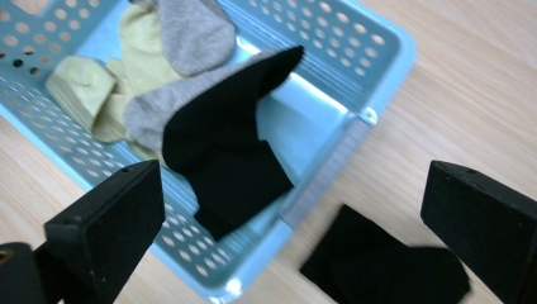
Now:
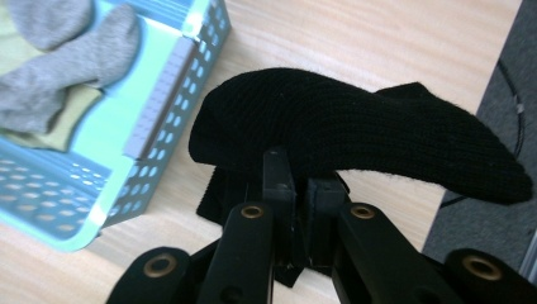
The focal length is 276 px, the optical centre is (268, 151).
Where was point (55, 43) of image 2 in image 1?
[196, 72]
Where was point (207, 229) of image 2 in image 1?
[301, 286]
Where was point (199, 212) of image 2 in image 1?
[303, 270]
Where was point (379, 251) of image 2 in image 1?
on the gripper
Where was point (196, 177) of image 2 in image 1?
[301, 232]
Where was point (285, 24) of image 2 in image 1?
[418, 103]
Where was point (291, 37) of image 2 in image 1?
[422, 117]
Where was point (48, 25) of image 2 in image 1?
[193, 54]
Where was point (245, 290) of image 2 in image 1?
on the gripper
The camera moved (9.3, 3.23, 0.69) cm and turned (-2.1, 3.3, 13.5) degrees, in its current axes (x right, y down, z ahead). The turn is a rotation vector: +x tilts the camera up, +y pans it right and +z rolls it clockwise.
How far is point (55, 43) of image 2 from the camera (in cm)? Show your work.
In image 1: (196, 72)
Lens distortion: small
Without the rotation = (196, 72) rotated by (2.1, -3.3, -13.5) degrees = (160, 81)
Disparity in x = 160 - 55 = 105 px
Pixels from centre = 160 - 268 = -108 px
Depth = (focal length * move right - pixels from centre * move ahead) / disparity = (276 * 9.3 - (-108) * 0.69) / 105 = (2566.8 - (-74.52)) / 105 = 2641.32 / 105 = 25.2 cm
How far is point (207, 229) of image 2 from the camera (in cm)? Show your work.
In image 1: (301, 286)
Lens distortion: small
Without the rotation = (301, 286) rotated by (2.1, -3.3, -13.5) degrees = (313, 263)
Disparity in x = 313 - 207 = 106 px
Pixels from centre = 313 - 268 = 45 px
Depth = (focal length * move right - pixels from centre * move ahead) / disparity = (276 * 9.3 - 45 * 0.69) / 106 = (2566.8 - 31.05) / 106 = 2535.75 / 106 = 23.9 cm
